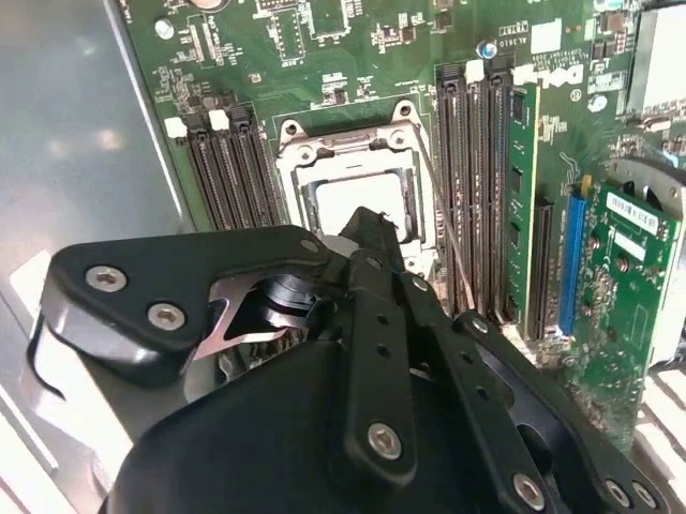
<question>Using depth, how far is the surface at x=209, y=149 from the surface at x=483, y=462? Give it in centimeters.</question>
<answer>18.8</answer>
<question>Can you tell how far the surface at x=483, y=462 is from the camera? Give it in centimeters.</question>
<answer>6.8</answer>
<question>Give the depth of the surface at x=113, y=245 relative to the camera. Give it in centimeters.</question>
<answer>7.9</answer>
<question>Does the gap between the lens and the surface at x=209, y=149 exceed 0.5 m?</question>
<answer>nope</answer>
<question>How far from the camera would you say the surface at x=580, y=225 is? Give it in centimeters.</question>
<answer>22.5</answer>
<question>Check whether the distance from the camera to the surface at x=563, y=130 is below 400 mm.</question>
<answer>yep</answer>
